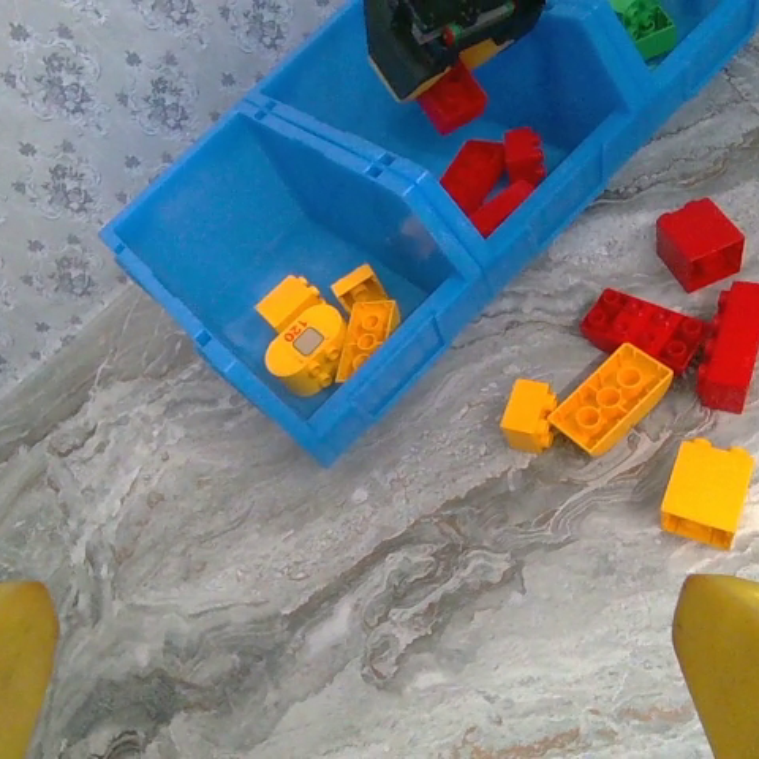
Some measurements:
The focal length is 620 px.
Would the orange-yellow brick at pixel (525, 426) be in the half of this photo touching the neighbouring image if the neighbour went on the left? Answer in JSON.
Answer:
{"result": "no"}
If the goal is to get the orange-yellow brick at pixel (525, 426) farther from the photo's vertical midline, should I tap its right or left side? Answer in JSON.
Answer:
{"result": "left"}
